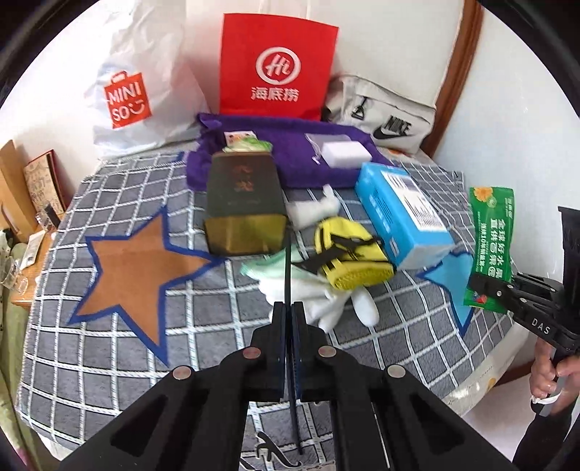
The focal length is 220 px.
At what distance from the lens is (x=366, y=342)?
0.198 metres

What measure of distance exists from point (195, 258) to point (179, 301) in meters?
0.053

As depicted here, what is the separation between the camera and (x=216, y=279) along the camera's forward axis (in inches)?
8.57

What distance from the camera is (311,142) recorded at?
0.412m

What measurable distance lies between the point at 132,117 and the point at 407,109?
62.0 cm

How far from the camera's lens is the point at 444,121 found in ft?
1.798

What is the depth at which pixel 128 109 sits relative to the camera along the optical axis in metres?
0.245

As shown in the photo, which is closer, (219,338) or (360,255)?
(219,338)

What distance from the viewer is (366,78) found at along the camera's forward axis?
376mm

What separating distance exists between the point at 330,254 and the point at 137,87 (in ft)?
1.260

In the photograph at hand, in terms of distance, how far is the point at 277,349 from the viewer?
0.262 feet

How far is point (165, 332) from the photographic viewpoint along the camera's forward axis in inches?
6.82

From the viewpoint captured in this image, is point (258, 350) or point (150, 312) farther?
point (150, 312)

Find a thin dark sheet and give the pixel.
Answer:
(287, 268)

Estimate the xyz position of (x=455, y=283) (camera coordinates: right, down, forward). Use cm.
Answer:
(24.9, 4.6, 25.8)

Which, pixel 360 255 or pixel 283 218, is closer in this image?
pixel 283 218

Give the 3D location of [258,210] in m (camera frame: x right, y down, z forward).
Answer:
(-0.025, -0.037, 0.197)

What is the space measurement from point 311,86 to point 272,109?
99mm
